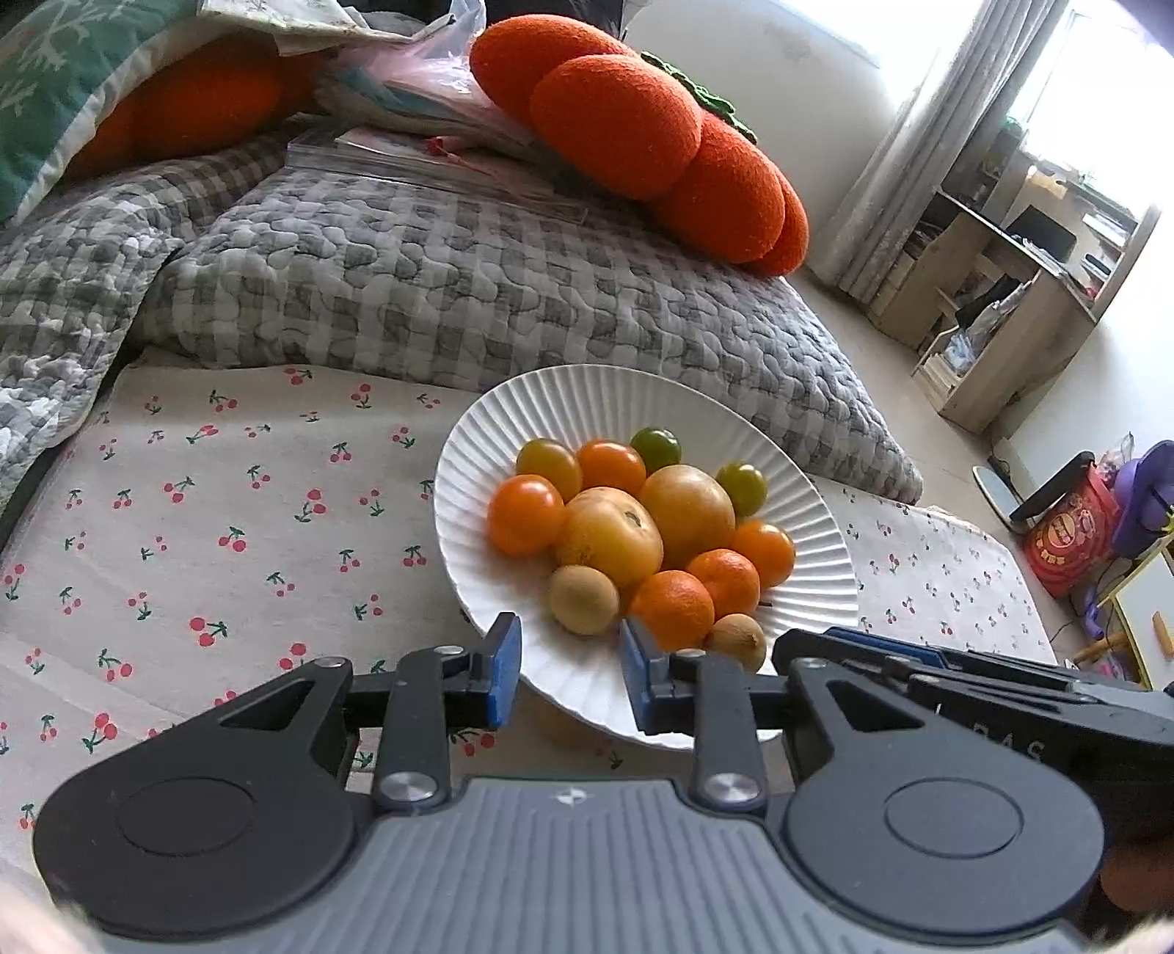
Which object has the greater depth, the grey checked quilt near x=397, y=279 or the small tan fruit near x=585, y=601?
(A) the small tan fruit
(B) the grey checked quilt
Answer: (B) the grey checked quilt
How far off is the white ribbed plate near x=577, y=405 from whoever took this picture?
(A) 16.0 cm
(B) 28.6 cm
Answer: (B) 28.6 cm
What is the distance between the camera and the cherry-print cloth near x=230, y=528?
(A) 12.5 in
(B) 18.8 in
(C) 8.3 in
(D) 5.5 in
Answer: (C) 8.3 in
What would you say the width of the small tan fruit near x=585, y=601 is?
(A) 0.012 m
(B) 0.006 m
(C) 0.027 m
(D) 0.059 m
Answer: (C) 0.027 m
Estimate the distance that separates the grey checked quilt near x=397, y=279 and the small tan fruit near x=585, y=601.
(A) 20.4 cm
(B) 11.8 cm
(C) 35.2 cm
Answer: (A) 20.4 cm
